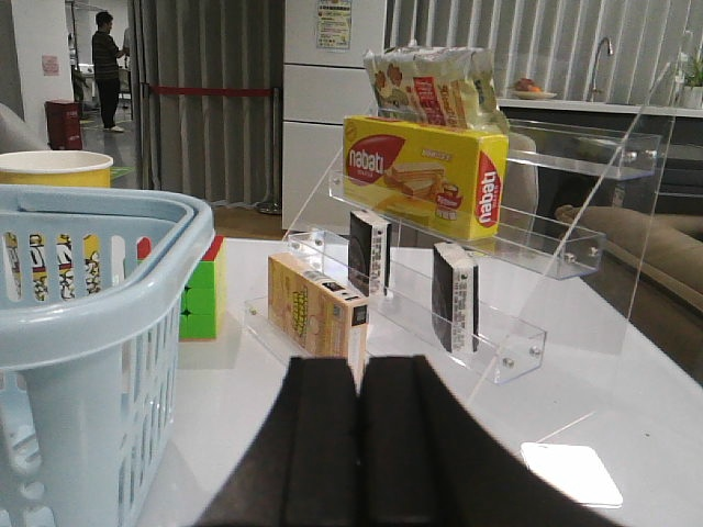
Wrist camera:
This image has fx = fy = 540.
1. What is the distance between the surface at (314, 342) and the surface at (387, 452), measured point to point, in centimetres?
45.4 centimeters.
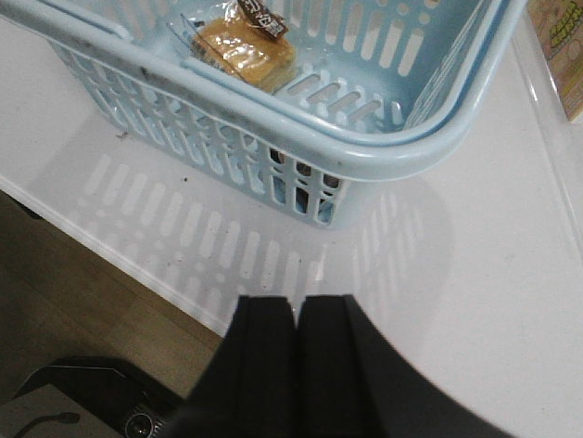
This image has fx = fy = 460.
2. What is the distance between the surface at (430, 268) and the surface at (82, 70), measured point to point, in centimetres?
30.9 centimeters.
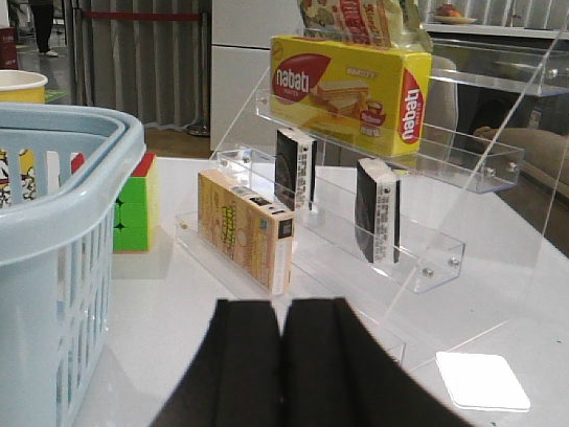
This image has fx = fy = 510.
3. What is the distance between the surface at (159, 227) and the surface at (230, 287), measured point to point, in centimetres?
16.1 centimeters.
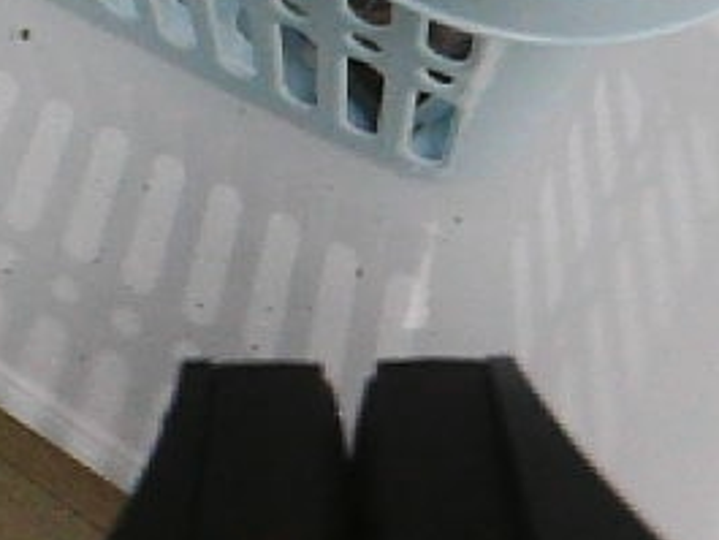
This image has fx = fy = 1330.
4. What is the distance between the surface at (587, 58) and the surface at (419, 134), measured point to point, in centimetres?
7.0 centimeters.
